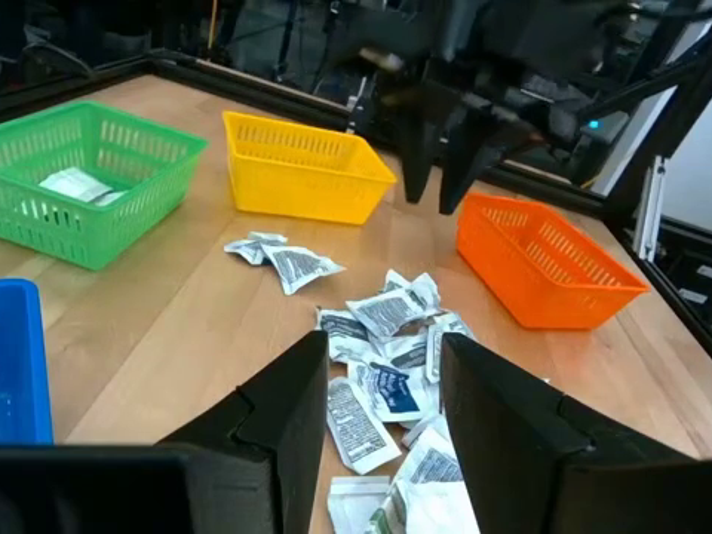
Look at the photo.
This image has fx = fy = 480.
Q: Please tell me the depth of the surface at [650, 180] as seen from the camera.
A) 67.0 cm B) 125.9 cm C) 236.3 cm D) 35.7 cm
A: A
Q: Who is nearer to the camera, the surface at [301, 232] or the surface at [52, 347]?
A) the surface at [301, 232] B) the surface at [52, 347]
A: B
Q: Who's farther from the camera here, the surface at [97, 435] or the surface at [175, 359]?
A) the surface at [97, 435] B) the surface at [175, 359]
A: B
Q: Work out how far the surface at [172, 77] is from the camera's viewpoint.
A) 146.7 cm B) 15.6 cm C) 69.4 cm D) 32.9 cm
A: C
